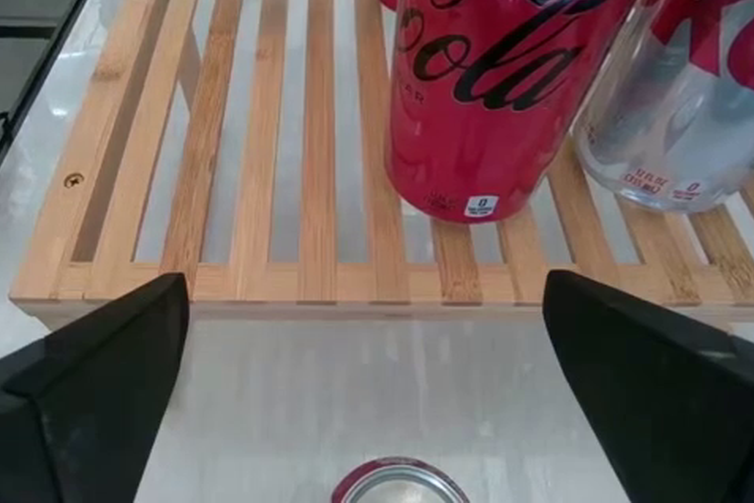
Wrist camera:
<question>Cropping away the half of the image with the red can at (511, 62), which half would be kept, right or left?</question>
<answer>left</answer>
<question>Measuring how far the silver can at (732, 76) is from the red can at (511, 62), with the tape's end hooked on the silver can at (732, 76), which way does the tape run across the photo: left or right?</question>
<answer>left</answer>
